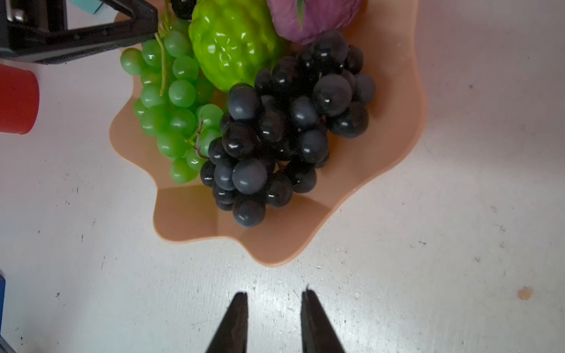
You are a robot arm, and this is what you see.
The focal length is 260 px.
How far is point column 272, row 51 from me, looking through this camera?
~6.7 inches

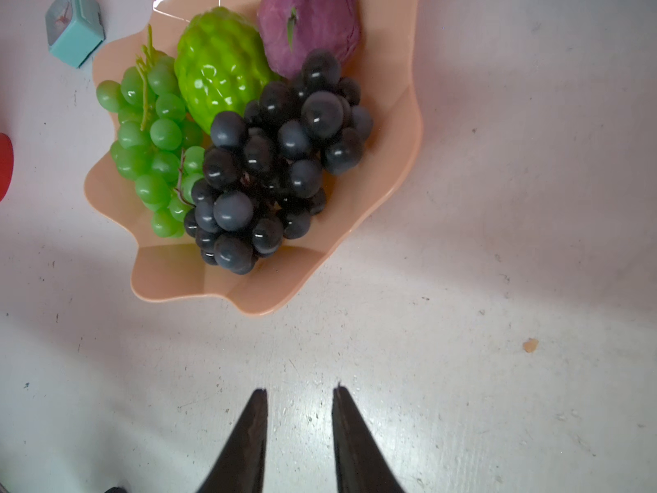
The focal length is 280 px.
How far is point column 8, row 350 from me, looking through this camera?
~13.6 inches

